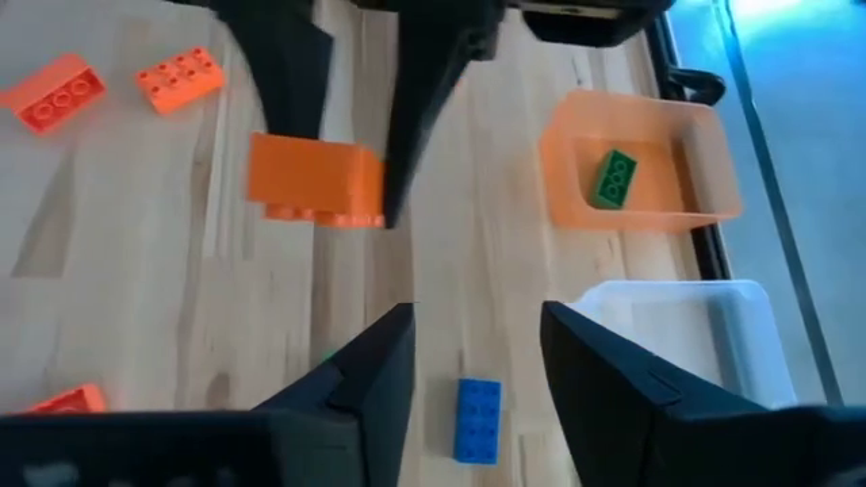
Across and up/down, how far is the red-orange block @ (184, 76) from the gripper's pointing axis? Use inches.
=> left by 9.2 inches, up by 2.3 inches
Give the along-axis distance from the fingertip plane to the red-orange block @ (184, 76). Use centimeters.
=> 30.3 centimeters
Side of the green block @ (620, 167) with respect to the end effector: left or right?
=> right
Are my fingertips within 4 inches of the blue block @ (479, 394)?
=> no
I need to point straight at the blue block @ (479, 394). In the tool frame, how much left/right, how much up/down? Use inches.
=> right by 0.8 inches, down by 7.4 inches
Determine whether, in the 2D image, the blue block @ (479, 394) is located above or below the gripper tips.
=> below
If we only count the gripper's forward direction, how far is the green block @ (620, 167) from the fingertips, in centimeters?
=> 36.9 centimeters
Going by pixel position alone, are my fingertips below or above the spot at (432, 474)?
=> above
